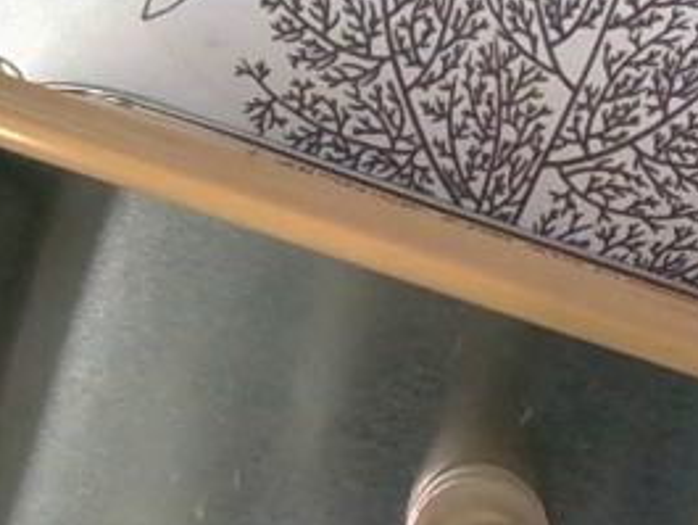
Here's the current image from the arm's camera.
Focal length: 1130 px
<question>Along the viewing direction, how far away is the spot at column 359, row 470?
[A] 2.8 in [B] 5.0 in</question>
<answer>B</answer>
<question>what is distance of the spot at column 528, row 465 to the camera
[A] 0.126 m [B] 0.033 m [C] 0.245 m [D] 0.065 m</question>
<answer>A</answer>
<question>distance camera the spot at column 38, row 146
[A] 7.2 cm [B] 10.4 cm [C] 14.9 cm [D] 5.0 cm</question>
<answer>A</answer>
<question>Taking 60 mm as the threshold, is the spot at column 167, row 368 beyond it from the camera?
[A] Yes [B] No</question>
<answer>A</answer>
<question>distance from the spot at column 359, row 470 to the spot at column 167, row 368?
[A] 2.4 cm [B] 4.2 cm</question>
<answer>A</answer>
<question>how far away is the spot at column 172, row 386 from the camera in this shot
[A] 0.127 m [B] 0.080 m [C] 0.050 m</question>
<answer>A</answer>
